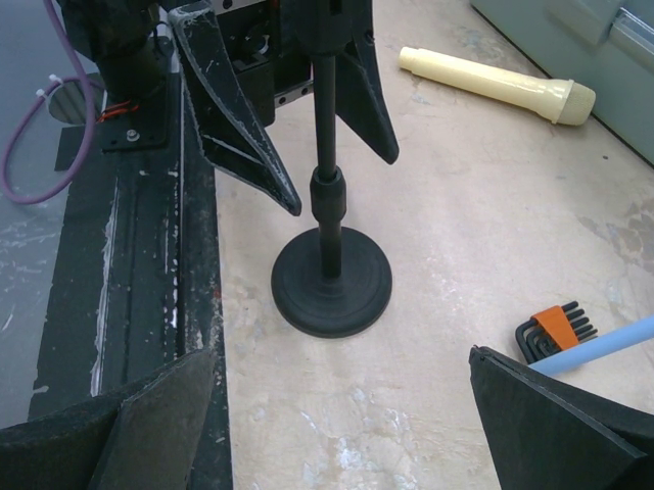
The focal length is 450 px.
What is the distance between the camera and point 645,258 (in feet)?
1.364

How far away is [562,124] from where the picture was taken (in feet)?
1.686

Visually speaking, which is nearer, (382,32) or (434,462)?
(434,462)

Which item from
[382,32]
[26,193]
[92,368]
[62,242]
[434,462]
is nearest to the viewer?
[434,462]

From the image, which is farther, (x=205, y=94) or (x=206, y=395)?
(x=205, y=94)

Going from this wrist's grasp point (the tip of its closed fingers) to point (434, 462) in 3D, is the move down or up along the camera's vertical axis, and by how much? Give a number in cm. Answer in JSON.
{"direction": "down", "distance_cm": 12.7}

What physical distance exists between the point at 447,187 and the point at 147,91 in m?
0.362

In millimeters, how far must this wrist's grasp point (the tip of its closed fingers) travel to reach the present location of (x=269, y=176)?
152

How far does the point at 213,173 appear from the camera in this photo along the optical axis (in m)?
0.486

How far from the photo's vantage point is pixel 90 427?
78 millimetres

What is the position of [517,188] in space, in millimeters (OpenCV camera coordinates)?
(204, -61, 466)

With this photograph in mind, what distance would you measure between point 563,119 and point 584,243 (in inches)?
6.22

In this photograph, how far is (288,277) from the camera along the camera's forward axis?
398 mm

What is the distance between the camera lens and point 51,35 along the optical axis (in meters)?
0.611

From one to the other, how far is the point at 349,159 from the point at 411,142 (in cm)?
7.5

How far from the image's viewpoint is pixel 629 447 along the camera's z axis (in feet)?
0.205

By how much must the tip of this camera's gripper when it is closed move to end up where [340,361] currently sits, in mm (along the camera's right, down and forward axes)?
(7, 60, 225)

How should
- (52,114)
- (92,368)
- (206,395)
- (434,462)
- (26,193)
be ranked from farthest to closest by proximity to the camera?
(52,114) > (26,193) > (92,368) > (434,462) > (206,395)

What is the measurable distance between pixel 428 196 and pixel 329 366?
0.678 ft

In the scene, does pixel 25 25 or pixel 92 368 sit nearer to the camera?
pixel 92 368

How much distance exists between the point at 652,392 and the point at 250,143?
0.372 m

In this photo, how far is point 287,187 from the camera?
26.5cm

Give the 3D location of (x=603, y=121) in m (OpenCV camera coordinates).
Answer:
(0.326, -0.145, 0.506)

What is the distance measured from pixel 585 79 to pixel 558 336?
1.053 ft

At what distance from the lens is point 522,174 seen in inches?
18.73

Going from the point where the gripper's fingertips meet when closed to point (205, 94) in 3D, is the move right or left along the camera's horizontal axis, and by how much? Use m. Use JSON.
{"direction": "left", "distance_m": 0.074}

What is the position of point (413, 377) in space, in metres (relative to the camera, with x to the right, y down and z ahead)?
(0.072, 0.110, 0.363)
